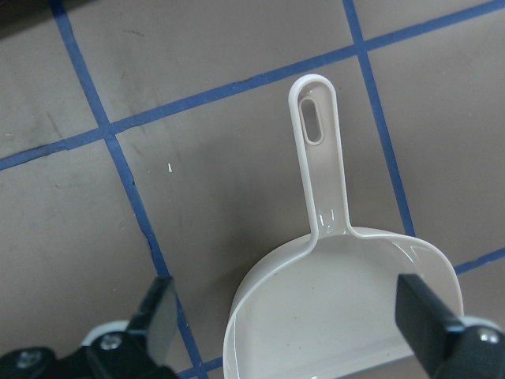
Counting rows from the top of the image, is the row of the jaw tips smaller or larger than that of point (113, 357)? smaller
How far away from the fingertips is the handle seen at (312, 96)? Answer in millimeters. 156
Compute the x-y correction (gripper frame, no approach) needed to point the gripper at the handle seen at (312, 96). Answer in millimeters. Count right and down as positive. (25, -81)
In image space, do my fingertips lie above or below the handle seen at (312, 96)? below
